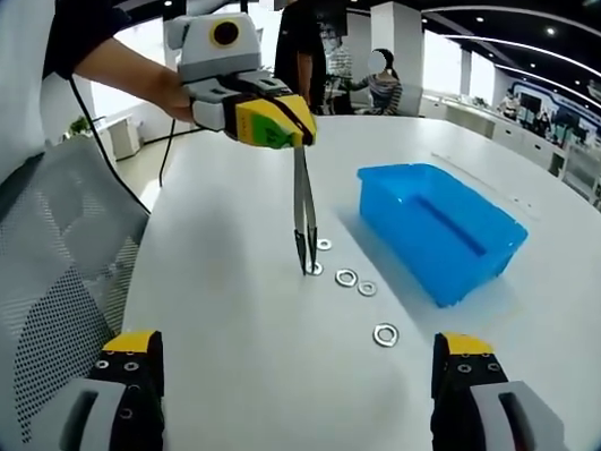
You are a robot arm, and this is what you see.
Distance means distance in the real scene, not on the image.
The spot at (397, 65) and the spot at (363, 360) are 4433 millimetres apart.
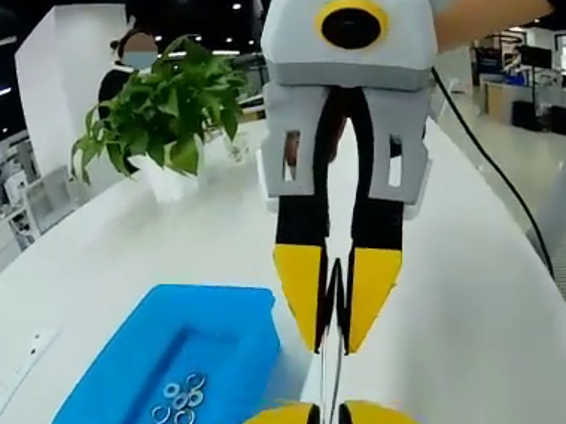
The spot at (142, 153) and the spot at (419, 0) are 541 millimetres apart.
